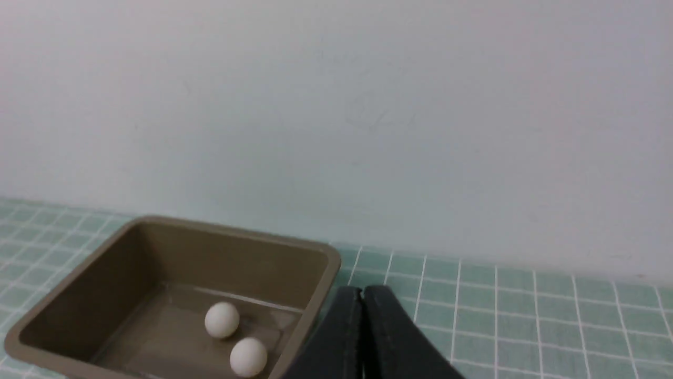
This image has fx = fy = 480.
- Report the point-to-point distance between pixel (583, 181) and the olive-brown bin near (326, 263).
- 31 cm
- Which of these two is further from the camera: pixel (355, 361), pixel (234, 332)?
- pixel (234, 332)
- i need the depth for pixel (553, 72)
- 49 cm
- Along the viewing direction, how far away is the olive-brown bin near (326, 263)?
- 56 cm
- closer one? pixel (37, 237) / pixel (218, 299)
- pixel (218, 299)
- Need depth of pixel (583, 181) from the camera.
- 56 cm
